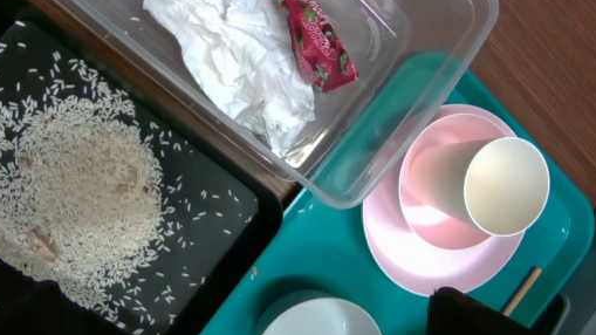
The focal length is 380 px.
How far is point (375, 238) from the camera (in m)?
0.362
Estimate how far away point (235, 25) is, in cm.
29.1
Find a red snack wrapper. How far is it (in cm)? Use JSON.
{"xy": [323, 61], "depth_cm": 28.8}
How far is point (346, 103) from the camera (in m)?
0.343
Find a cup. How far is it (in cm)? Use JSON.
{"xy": [506, 190], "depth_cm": 30.0}
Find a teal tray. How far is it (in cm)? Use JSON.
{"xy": [315, 255], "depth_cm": 36.0}
